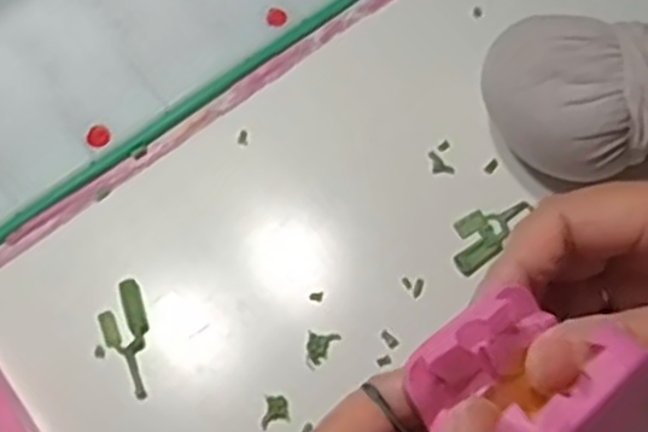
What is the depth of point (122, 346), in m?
0.335
